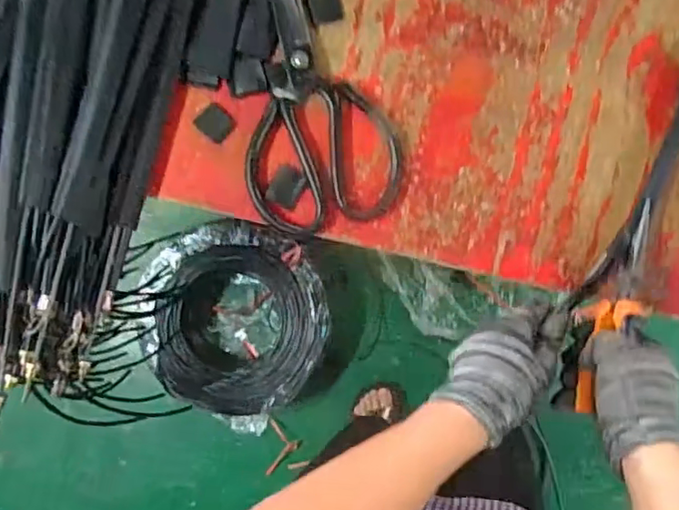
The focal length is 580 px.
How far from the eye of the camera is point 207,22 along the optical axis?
1.529 ft

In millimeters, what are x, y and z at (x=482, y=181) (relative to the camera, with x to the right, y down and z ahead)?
(112, -56, 446)

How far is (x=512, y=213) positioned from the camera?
17.46 inches

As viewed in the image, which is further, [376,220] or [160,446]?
[160,446]

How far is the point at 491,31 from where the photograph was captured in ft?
1.467

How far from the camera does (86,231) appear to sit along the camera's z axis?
0.457 meters

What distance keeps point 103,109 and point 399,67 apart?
8.81 inches

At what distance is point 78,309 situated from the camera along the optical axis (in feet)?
1.544

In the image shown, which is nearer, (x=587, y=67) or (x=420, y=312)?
(x=587, y=67)

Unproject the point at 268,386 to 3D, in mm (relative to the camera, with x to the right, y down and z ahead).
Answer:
(-134, 257, 1124)

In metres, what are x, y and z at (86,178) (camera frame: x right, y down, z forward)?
(-0.187, -0.055, 0.452)

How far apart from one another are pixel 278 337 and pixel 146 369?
0.264 m

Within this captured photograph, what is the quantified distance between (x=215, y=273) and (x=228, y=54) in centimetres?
79.0

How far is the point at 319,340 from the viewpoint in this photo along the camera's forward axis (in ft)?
3.710

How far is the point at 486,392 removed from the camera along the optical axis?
1.276ft

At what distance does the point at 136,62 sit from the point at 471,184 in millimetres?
268

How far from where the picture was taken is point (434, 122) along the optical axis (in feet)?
1.483

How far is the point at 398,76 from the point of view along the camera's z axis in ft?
1.496

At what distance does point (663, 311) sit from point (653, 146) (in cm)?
12.6

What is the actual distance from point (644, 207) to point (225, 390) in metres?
0.970

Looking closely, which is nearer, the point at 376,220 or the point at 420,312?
the point at 376,220
